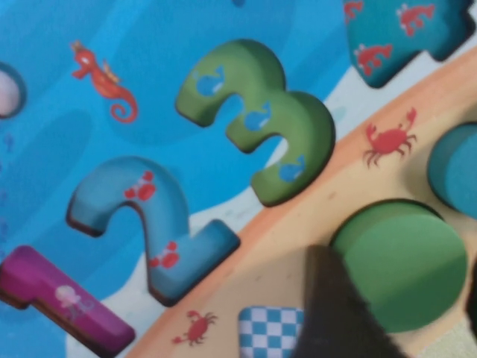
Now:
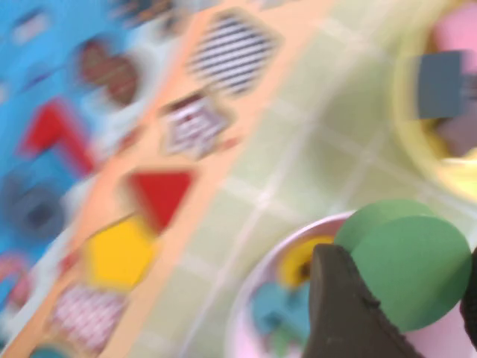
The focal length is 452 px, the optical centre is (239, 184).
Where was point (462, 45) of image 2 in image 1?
out of view
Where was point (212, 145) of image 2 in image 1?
out of view
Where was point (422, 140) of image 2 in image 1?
out of view
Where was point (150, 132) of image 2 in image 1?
out of view
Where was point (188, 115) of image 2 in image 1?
out of view
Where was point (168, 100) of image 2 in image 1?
out of view
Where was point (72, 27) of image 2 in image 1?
out of view
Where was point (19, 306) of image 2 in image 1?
out of view
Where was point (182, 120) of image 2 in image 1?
out of view
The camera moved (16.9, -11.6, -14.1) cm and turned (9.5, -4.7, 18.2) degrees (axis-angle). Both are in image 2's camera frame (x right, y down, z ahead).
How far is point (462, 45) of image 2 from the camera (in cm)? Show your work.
Same point in image 1: out of view, so can't triangulate
Depth ≈ 22.9 cm
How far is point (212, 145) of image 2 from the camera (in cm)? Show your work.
Same point in image 1: out of view, so can't triangulate
Depth ≈ 24.3 cm
